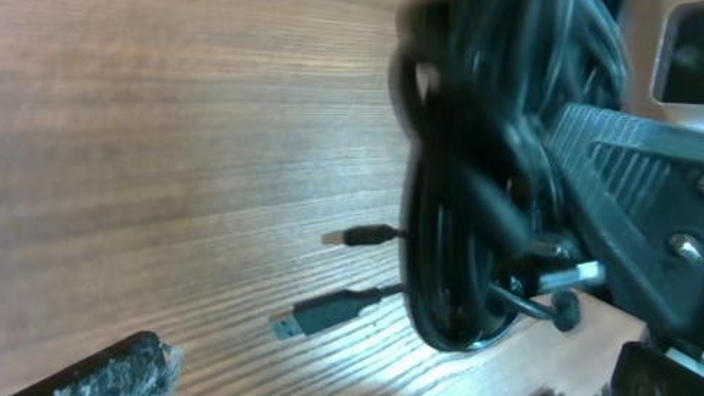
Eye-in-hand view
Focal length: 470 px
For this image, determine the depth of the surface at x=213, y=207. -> Approx. 11.1 in.
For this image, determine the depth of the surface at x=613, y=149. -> Approx. 5.2 in.
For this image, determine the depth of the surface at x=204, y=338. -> Approx. 11.1 in.
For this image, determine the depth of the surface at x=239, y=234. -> Approx. 11.5 in.
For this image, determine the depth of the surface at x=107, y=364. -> Approx. 3.2 in.
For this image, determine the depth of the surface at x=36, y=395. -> Approx. 2.7 in.
